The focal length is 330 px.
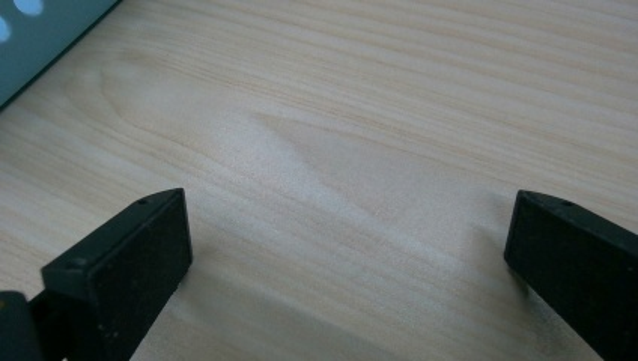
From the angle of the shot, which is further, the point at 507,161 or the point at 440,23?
the point at 440,23

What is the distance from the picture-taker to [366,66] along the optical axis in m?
0.136

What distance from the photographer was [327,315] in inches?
3.68

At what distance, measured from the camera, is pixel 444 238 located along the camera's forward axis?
10.3 cm

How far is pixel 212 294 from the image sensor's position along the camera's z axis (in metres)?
0.097

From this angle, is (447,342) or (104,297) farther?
(447,342)

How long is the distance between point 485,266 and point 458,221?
0.015 m

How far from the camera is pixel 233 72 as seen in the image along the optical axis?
0.135 meters

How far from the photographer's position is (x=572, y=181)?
11.1cm

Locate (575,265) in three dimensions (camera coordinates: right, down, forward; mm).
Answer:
(52, 17, 66)

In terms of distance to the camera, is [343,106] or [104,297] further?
[343,106]

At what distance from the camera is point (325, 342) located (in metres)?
0.090

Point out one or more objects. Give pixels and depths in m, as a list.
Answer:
- table (376, 113): 0.125 m

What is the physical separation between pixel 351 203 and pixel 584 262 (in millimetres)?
62

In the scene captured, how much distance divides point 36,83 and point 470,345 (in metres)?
0.186

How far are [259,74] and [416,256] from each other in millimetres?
93

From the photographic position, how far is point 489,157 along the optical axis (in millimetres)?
116

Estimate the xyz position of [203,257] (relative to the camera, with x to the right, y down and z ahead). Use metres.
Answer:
(-0.036, 0.024, 0.101)
